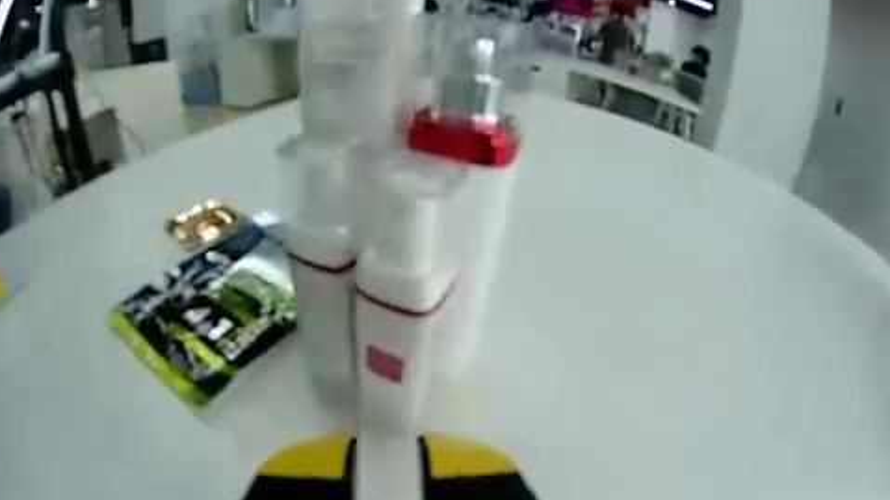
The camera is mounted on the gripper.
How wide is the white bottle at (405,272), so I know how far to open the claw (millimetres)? 29 millimetres
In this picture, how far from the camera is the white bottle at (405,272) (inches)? 5 inches
